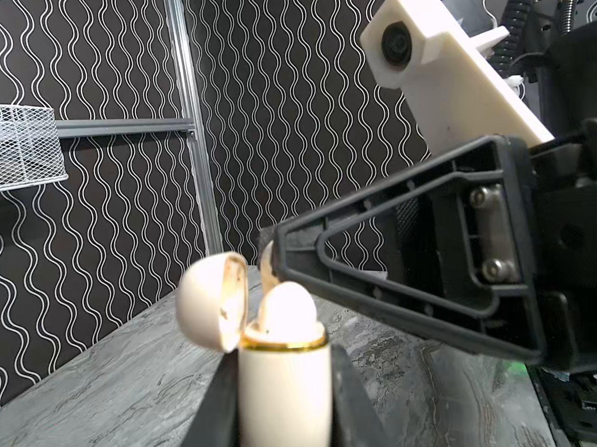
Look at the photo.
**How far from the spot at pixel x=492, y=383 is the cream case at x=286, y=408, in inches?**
17.9 in

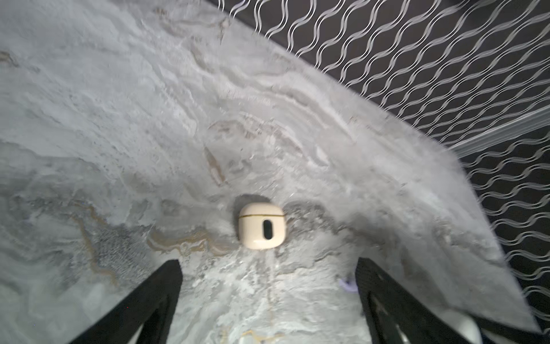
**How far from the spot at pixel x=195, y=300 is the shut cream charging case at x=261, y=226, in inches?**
3.3 in

